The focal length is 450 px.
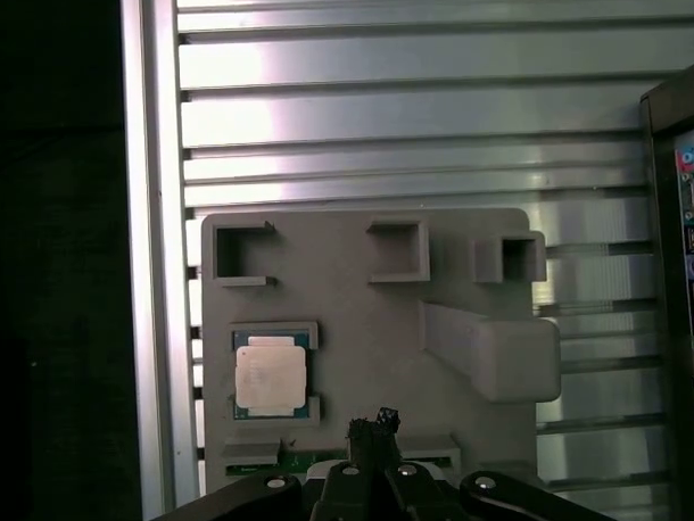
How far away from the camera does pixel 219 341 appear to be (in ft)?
0.958

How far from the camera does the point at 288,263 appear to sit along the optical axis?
0.972 feet

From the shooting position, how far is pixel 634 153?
12.43 inches

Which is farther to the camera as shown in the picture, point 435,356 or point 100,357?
point 100,357

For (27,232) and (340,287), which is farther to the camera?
(27,232)

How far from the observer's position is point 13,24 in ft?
3.681

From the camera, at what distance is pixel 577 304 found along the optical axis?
0.311 metres

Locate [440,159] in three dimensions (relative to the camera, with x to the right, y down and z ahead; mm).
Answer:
(64, -69, 310)

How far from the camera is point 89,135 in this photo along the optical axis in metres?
1.123

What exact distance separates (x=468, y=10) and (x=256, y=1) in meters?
0.147

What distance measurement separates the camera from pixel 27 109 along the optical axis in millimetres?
1119

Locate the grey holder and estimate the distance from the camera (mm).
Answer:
(366,338), 296 mm

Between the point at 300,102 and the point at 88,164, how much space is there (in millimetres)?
1033

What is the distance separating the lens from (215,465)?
288mm

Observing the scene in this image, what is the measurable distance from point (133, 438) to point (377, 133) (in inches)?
43.31

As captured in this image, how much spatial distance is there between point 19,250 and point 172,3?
1079 mm

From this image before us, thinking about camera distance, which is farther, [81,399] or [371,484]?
[81,399]

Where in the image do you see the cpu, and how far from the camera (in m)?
(266,374), 0.277 m

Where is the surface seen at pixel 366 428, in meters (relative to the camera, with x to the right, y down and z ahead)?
(0.007, 0.058, 0.156)
